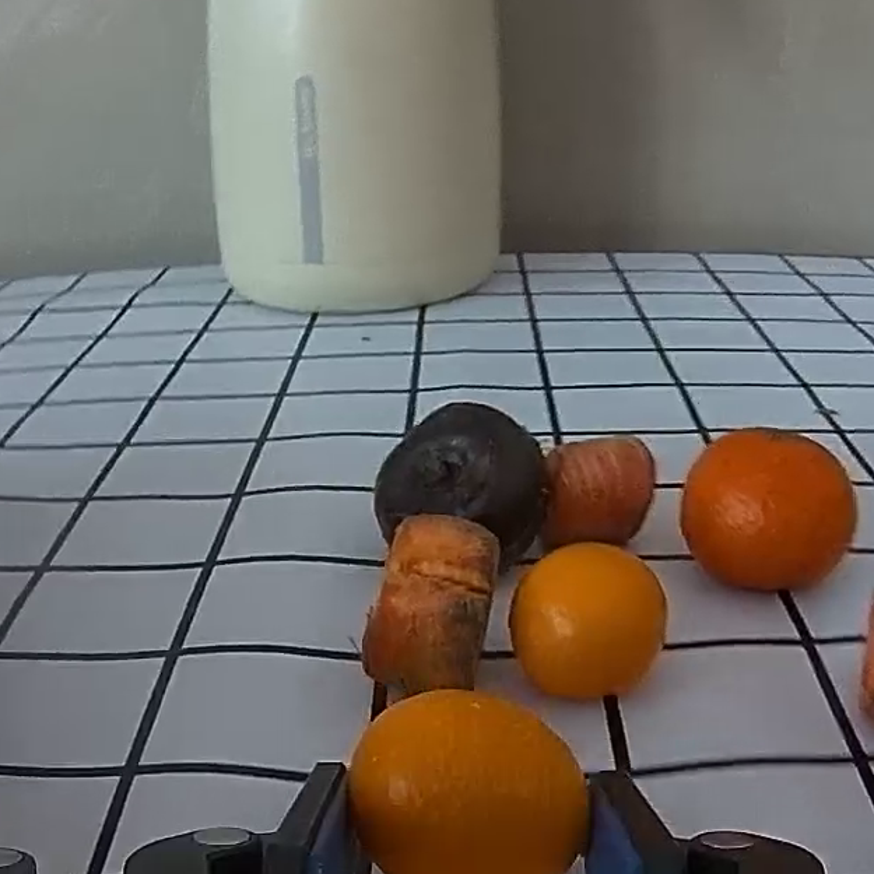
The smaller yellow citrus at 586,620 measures 1.2 inches across.
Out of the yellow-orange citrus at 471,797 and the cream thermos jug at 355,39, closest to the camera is the yellow-orange citrus.
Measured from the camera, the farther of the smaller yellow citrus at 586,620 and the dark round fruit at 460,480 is the dark round fruit.
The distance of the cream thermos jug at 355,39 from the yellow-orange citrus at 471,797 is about 14.0 inches.
